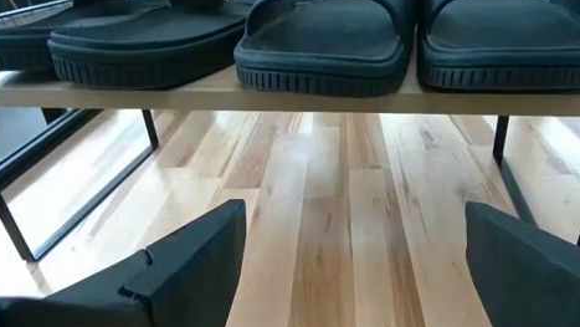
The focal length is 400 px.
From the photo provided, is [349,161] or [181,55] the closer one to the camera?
[181,55]

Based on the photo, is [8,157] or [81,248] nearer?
[81,248]

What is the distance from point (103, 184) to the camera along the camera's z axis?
44.0cm

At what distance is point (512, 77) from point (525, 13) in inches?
1.91

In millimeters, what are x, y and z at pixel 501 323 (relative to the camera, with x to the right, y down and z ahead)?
(47, 35, 85)

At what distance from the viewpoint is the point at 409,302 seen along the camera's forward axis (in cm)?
26.7

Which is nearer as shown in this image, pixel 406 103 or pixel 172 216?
pixel 406 103

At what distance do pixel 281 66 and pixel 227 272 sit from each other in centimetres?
12.8

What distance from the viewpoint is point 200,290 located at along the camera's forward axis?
78 millimetres

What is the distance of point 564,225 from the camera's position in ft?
1.03

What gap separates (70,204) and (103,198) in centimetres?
3.2

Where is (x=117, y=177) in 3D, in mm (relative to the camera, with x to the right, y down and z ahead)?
(-184, 14, 449)

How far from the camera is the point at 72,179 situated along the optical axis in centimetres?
45.8

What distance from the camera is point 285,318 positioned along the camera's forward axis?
10.58 inches

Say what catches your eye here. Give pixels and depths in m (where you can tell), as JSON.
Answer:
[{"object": "slides", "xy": [329, 16]}, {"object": "shelf board", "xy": [297, 97], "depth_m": 0.214}]

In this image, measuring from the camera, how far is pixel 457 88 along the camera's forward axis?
0.630ft

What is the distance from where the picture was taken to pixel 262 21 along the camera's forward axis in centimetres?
23.3

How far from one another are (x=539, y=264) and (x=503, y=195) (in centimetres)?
32.3
